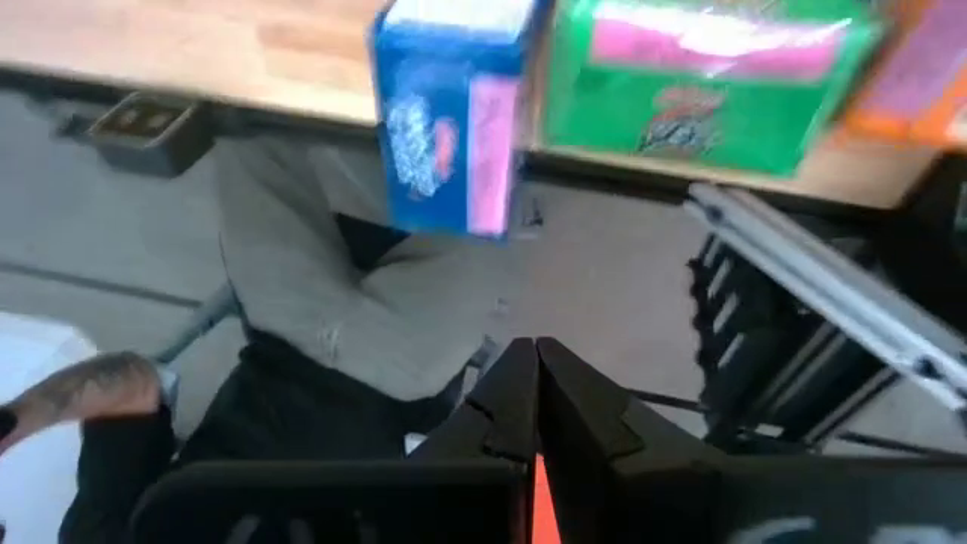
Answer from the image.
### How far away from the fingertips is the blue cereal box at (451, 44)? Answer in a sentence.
The gap between the jaw tips and the blue cereal box at (451, 44) is about 8.6 centimeters.

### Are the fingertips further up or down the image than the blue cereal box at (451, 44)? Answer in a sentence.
In the image, the fingertips appear further down.

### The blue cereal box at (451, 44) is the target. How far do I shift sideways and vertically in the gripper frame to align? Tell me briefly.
Go 2.2 centimeters to the left and 6.7 centimeters up.

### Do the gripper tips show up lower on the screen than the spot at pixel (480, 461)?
No.

